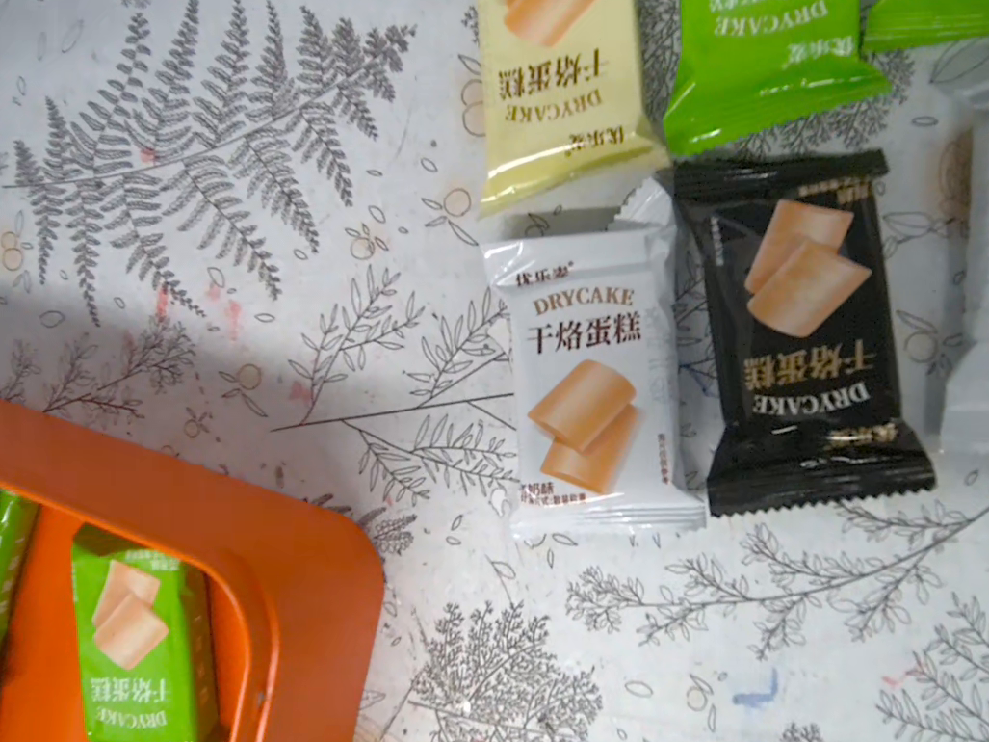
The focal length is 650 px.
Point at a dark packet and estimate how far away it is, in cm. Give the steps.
Pixel: (785, 222)
Edges: (780, 162), (823, 501)
Span in the image = sqrt((823 - 780)^2 + (501 - 162)^2) = 342 px
Actual span: about 8.3 cm
Distance = focal length * actual span / span in the image = 650 * 8.3 / 342 = 15.8 cm
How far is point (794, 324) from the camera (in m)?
0.163
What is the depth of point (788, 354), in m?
0.163
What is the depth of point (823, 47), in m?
0.158
